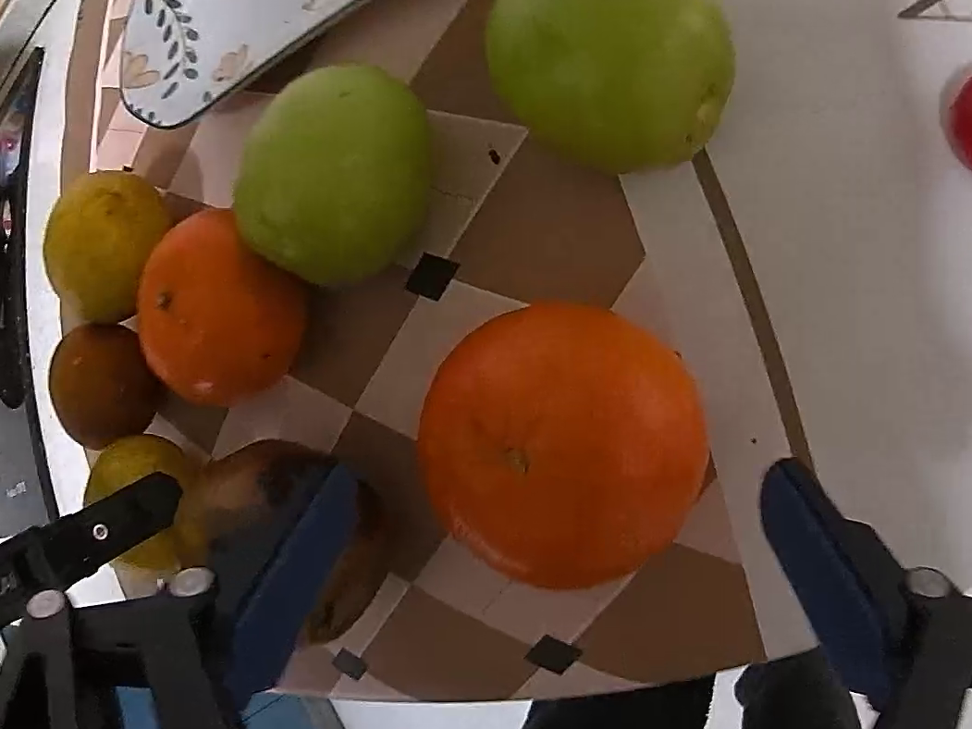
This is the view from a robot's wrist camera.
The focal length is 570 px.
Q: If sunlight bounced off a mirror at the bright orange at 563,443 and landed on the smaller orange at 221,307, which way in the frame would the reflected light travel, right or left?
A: left
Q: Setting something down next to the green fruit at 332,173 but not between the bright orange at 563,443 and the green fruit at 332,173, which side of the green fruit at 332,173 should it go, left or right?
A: left
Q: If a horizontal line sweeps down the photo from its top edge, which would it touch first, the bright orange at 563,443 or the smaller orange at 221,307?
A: the smaller orange
